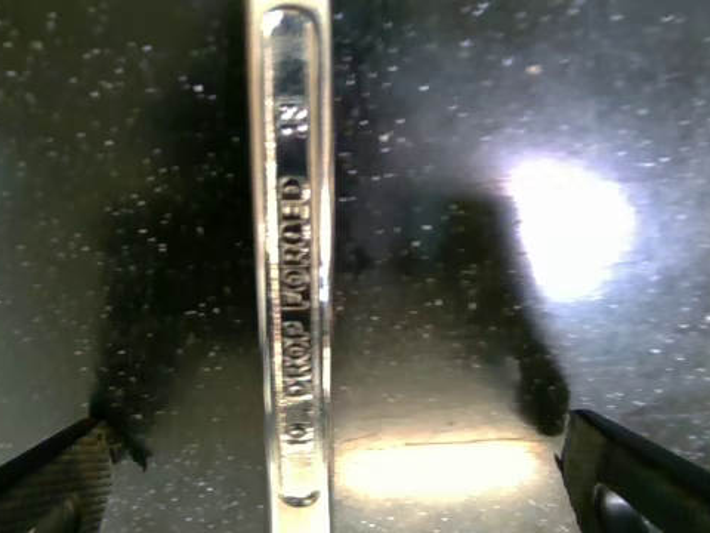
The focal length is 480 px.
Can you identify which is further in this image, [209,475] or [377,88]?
[209,475]

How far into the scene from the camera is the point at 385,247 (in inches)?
3.39

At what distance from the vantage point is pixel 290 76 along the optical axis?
7.3 cm

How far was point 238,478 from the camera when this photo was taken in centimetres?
10.2

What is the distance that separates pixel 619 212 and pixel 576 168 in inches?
0.47

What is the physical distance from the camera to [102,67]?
7.2cm

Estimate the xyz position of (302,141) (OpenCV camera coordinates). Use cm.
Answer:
(-0.9, -2.0, 7.7)

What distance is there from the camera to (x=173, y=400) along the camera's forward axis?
0.094m

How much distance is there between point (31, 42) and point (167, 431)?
74 millimetres

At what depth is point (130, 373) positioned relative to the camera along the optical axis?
0.091 meters

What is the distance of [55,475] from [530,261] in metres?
0.092

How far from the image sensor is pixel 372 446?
10.1 cm

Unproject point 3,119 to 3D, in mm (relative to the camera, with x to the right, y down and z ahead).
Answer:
(-57, -24, 73)

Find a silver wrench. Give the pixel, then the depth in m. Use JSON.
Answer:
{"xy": [292, 267], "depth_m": 0.084}

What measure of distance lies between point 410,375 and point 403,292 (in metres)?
0.018

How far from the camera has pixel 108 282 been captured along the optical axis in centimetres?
8.4

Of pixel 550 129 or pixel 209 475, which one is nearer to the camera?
pixel 550 129
